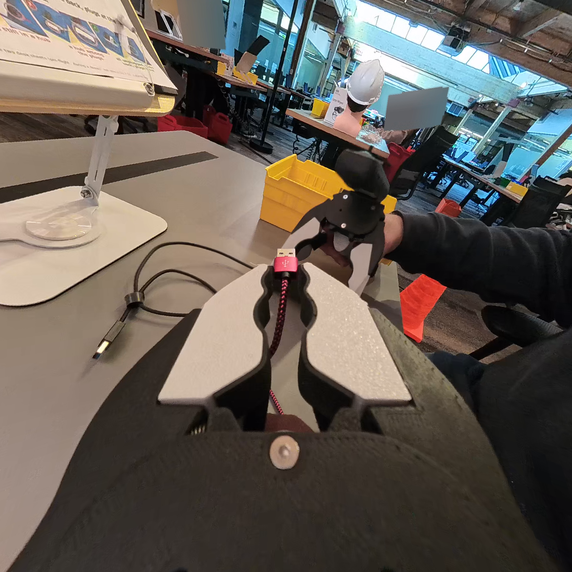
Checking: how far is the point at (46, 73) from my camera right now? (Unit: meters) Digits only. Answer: 0.189
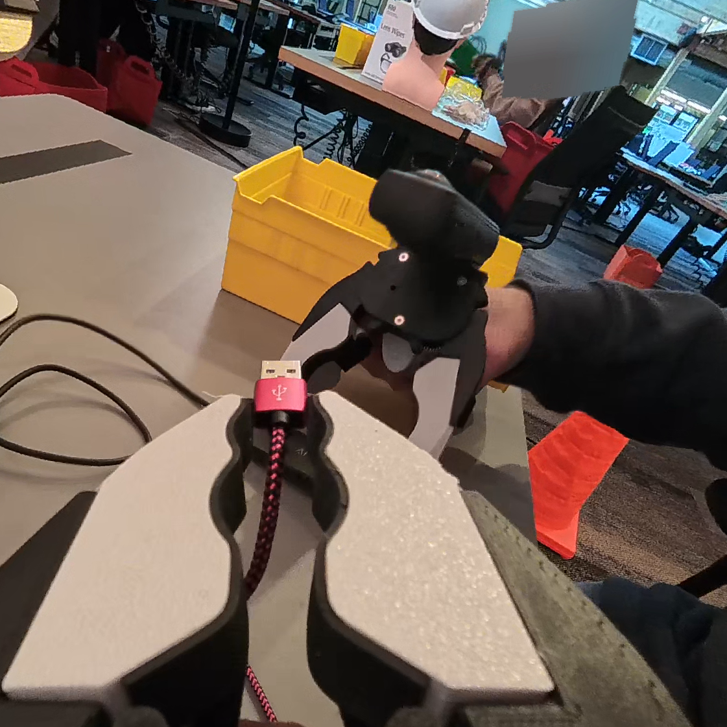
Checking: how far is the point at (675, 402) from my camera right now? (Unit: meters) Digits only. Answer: 0.410
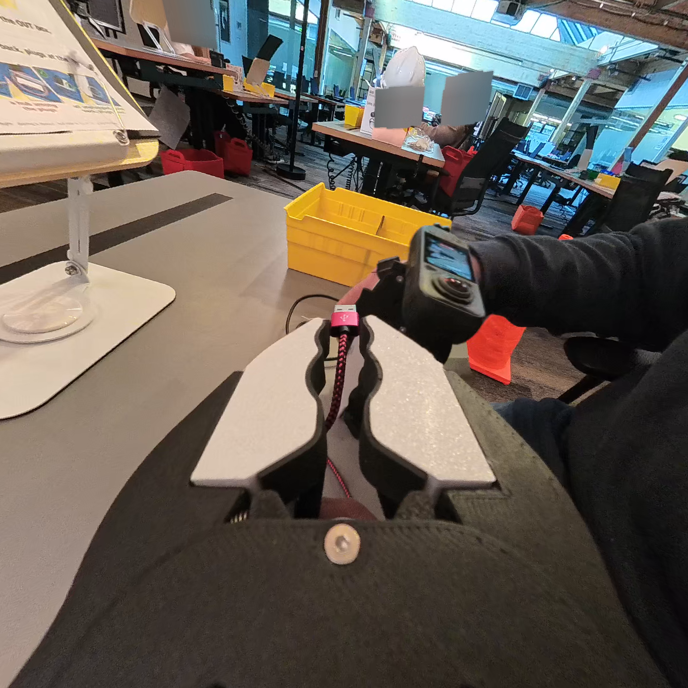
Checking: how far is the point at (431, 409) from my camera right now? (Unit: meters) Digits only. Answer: 0.080
